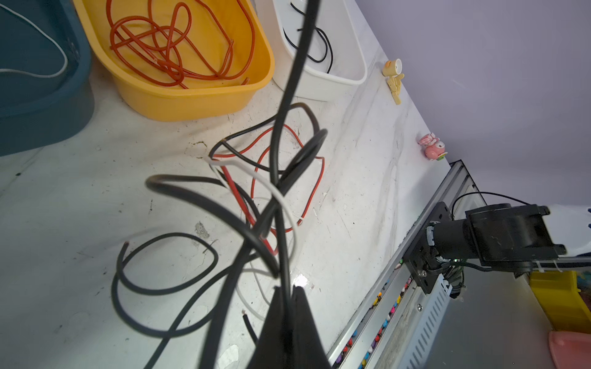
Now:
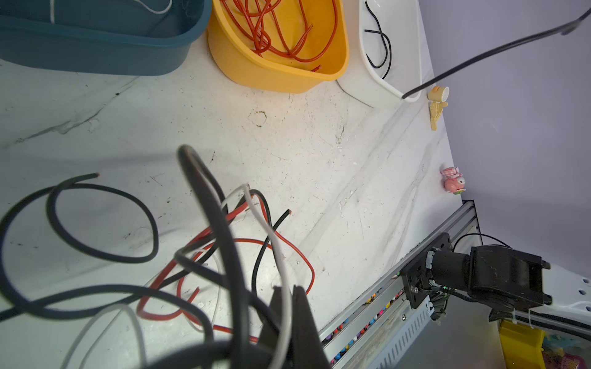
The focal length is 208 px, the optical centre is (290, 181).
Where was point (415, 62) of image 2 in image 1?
[355, 46]
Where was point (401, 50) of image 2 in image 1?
[338, 39]
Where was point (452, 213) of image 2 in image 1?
[443, 180]
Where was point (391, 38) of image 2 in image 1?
[325, 30]
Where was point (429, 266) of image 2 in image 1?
[432, 242]
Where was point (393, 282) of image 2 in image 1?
[398, 272]
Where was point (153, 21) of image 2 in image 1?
[51, 86]
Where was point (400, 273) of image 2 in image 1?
[403, 260]
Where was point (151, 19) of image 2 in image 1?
[48, 83]
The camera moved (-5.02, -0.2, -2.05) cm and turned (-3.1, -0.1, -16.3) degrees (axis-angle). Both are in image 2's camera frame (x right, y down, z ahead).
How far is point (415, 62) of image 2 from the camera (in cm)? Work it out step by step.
Match in image 1: (355, 46)
Lens distortion: small, but non-square pixels can throw off triangulation
Depth ≈ 36.8 cm
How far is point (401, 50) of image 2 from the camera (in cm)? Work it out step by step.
Match in image 1: (338, 39)
Lens distortion: small, but non-square pixels can throw off triangulation
Depth ≈ 39.4 cm
